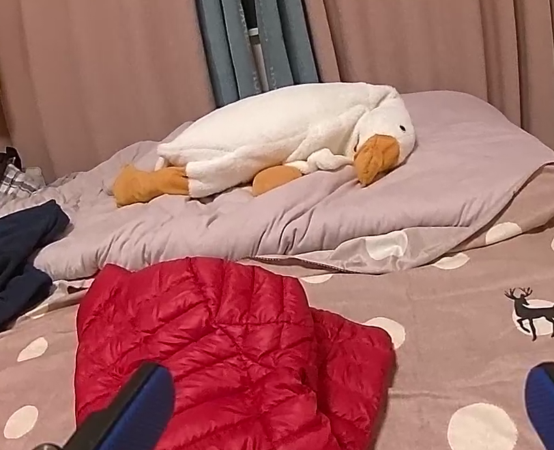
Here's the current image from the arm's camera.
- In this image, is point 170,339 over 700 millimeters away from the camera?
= no
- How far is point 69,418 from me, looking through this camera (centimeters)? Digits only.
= 47.8
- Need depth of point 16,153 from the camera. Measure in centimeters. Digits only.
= 156.4
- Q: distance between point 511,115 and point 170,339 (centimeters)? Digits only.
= 145.7
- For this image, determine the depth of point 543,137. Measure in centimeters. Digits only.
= 134.9
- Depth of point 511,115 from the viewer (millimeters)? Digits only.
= 1347
